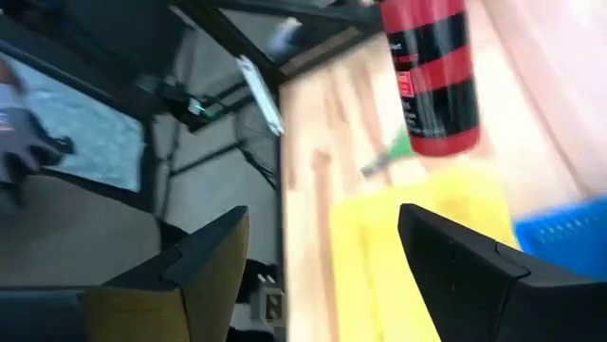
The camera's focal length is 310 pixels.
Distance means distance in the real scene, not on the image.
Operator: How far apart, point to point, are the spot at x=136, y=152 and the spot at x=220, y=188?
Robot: around 94 cm
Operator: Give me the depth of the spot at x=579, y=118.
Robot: around 33 cm
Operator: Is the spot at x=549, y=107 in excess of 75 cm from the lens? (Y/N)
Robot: N
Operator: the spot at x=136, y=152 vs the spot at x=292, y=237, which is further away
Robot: the spot at x=136, y=152
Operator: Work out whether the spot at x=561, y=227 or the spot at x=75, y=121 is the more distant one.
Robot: the spot at x=75, y=121
